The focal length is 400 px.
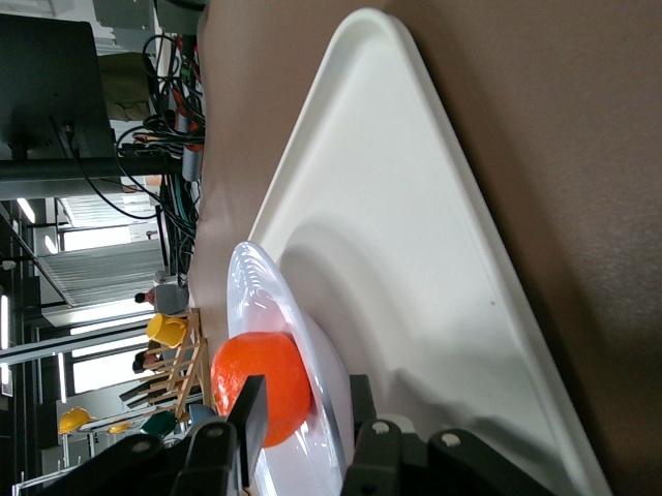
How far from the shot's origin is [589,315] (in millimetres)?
95

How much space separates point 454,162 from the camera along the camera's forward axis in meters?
0.114

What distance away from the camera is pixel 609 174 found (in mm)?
87

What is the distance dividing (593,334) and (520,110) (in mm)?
59

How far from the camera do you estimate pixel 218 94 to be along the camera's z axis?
443 millimetres

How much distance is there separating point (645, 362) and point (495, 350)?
0.039 m

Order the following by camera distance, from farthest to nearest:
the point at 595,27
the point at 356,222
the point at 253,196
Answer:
the point at 253,196 → the point at 356,222 → the point at 595,27

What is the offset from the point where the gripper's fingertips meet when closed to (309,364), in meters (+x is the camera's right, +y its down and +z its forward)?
(0.001, -0.012, 0.003)

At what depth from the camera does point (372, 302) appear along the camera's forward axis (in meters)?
0.184

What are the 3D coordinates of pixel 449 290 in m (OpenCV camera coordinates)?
(0.039, 0.014, 0.135)

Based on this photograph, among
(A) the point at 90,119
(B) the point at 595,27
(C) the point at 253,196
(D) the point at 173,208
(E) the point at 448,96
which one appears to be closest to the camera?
(B) the point at 595,27

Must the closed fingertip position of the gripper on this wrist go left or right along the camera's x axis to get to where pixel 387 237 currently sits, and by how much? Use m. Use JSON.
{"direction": "right", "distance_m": 0.033}

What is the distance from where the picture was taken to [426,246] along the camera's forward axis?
14.3cm

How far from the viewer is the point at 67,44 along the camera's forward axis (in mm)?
623

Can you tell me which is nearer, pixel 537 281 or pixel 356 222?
pixel 537 281

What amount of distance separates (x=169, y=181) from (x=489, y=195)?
858 mm

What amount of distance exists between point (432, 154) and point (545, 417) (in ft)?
0.274

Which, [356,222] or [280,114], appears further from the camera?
[280,114]

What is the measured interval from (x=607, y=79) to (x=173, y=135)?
2.003 ft

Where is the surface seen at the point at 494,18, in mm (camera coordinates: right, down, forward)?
(44, -63, 108)

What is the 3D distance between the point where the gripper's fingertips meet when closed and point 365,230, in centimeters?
7.5

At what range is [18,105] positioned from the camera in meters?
0.682

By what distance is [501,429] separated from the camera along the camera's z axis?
12.2 centimetres

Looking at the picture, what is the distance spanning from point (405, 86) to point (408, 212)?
45mm

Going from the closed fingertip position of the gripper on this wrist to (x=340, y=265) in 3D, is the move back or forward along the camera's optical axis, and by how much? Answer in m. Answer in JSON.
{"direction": "forward", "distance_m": 0.045}

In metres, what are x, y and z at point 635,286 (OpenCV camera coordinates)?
(0.065, 0.008, 0.085)

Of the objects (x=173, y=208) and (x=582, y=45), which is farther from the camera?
(x=173, y=208)
